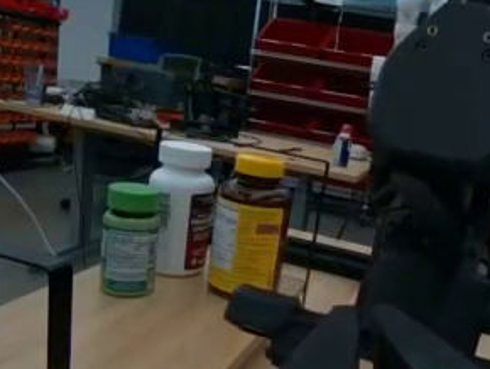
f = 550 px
Is the green bottle seen at (x=129, y=220) less than 2 centimeters in width? No
which way would the green bottle seen at (x=129, y=220) have to go, left or right, to be in the middle of the frame horizontally? right
